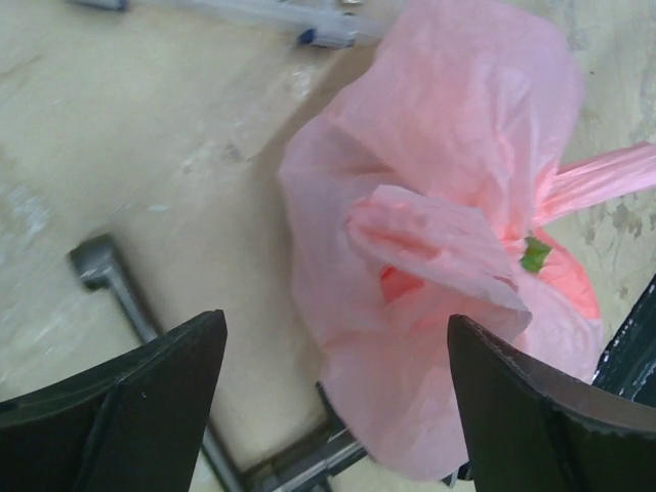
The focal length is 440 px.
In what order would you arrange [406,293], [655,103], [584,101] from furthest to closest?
[655,103] → [584,101] → [406,293]

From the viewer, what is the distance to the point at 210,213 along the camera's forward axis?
0.855 ft

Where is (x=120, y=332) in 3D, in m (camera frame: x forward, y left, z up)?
(0.249, 0.114, -0.048)

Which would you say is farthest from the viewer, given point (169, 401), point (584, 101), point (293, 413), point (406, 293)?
point (584, 101)

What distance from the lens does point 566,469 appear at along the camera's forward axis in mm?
63

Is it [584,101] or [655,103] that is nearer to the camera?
[584,101]

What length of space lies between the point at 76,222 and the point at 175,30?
0.12m

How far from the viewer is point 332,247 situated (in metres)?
0.22

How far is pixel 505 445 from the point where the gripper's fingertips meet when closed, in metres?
0.07

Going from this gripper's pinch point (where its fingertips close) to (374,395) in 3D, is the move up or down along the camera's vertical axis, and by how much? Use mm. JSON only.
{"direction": "down", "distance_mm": 53}

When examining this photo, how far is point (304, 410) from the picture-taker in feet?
0.97

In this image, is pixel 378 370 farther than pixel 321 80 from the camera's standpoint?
No

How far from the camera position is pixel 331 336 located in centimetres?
25.0

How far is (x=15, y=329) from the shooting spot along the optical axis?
0.23 meters

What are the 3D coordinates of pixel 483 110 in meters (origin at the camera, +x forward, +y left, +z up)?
(0.183, -0.066, 0.058)

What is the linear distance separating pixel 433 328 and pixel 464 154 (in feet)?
0.25

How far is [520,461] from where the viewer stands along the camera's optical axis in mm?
81

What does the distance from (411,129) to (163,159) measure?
14.0cm

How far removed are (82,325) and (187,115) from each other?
127mm

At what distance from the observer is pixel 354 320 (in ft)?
0.75

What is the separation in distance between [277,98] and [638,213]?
0.37m

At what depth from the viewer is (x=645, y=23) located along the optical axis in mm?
383

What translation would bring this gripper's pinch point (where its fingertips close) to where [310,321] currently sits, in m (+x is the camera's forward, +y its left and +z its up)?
(0.117, 0.013, -0.020)

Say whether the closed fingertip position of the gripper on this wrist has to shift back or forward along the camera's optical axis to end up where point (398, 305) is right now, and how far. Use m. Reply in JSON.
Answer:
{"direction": "forward", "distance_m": 0.058}

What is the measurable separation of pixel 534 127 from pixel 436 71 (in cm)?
5.1

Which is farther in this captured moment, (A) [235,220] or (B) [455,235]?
(A) [235,220]

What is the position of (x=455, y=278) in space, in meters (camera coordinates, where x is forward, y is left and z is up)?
(0.173, -0.051, -0.013)
